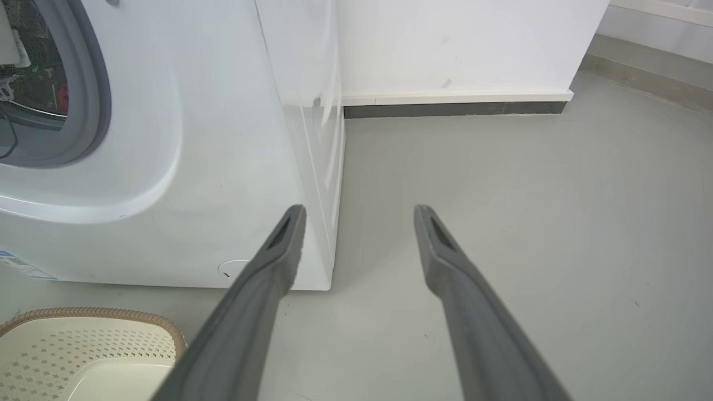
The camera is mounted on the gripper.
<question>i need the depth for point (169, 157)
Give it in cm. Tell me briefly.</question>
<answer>Roughly 27.3 cm from the viewpoint.</answer>
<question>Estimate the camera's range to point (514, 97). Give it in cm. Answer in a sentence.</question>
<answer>It's 79.1 cm away.</answer>
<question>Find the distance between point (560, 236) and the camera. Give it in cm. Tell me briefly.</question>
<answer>Maybe 55.7 cm.</answer>
